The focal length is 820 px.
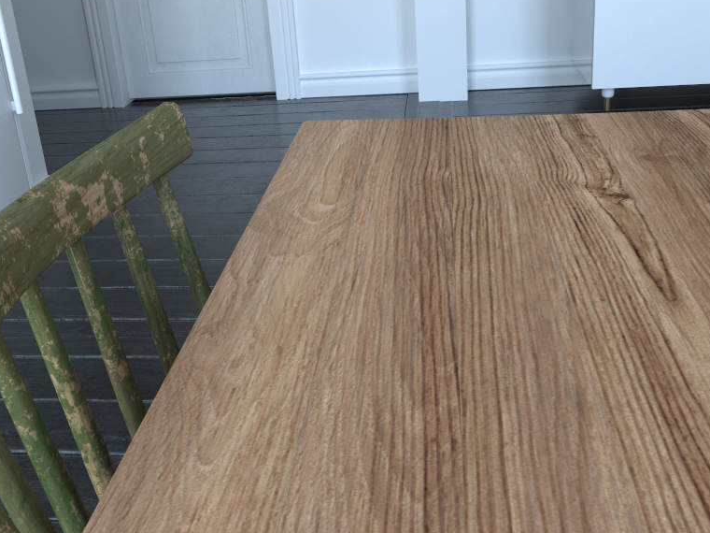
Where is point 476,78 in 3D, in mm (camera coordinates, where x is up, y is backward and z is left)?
(897, -3883, -582)

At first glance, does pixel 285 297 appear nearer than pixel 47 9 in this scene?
Yes

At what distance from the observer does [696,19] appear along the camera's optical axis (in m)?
3.17

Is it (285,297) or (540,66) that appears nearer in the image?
(285,297)

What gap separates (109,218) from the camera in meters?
2.73

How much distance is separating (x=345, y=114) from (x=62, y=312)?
1887mm

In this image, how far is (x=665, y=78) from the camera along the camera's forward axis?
328 cm

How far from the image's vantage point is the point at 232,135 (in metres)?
3.52

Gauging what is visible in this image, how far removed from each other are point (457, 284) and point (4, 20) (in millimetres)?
2364

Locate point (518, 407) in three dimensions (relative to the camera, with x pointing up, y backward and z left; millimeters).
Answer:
(-79, -483, -93)

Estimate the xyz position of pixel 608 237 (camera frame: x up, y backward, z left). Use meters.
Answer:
(0.02, -0.68, -0.21)

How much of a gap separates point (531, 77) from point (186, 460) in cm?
367

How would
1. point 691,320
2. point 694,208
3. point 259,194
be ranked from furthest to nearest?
point 259,194 → point 694,208 → point 691,320

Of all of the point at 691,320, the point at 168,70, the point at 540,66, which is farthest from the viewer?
the point at 168,70

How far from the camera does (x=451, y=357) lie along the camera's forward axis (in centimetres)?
53

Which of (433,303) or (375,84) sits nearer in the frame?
(433,303)

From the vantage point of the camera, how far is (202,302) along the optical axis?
75 centimetres

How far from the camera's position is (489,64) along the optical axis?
12.7 feet

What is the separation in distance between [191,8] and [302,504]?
385cm

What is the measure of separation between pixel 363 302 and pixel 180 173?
2618 mm

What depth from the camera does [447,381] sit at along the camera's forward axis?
0.51 meters

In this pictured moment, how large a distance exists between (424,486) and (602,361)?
6.2 inches

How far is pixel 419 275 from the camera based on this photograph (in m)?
0.64
